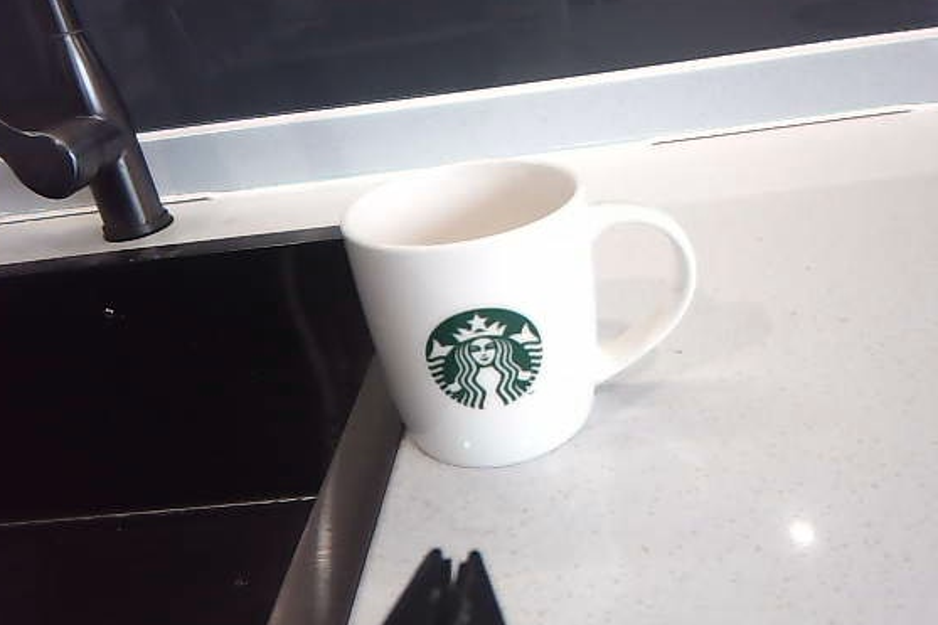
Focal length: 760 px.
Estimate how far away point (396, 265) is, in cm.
23.8
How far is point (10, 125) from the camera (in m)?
0.480
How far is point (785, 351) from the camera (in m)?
0.318
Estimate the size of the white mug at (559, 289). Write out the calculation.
True size ≈ 11.8 cm
Endpoints: (375, 344), (690, 251)
Size in the image = sqrt((690 - 375)^2 + (344 - 251)^2) = 328 px
